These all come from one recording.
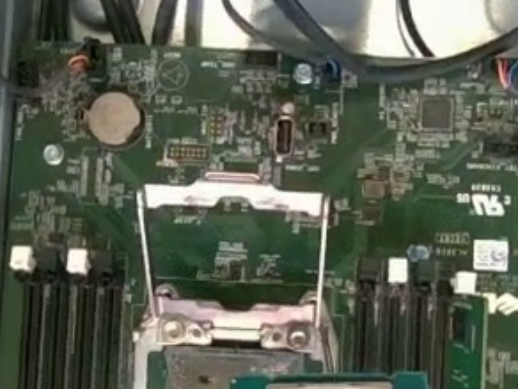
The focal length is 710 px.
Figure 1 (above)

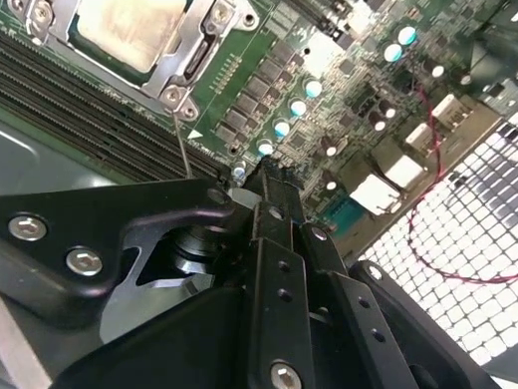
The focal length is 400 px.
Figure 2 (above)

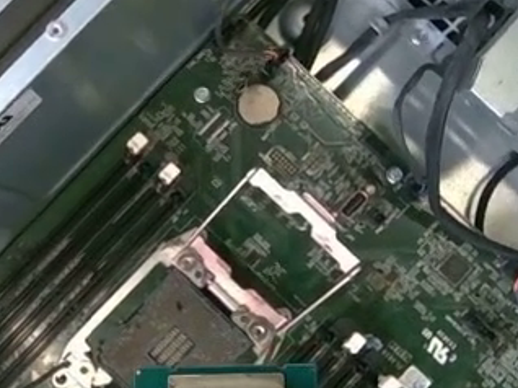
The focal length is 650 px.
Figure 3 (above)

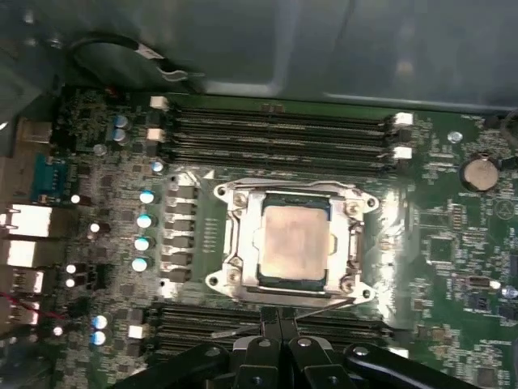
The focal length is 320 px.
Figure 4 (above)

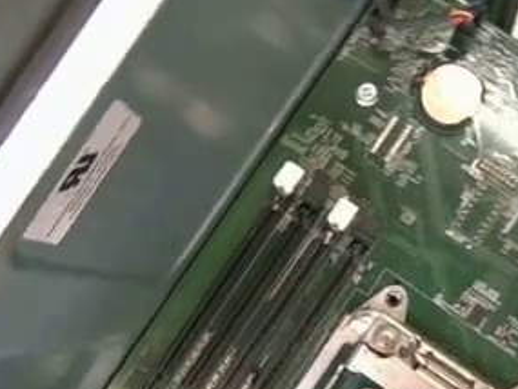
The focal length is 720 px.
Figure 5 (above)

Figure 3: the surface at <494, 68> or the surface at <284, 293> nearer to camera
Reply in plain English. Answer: Pretty sure it's the surface at <494, 68>.
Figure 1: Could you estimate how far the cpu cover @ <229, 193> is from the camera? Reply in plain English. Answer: Somewhere near 264 millimeters.
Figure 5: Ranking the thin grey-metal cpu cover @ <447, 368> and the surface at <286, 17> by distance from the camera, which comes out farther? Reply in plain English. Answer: the thin grey-metal cpu cover @ <447, 368>
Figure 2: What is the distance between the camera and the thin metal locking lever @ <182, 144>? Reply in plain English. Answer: Roughly 218 millimeters from the viewpoint.
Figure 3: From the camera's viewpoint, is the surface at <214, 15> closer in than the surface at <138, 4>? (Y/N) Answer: N
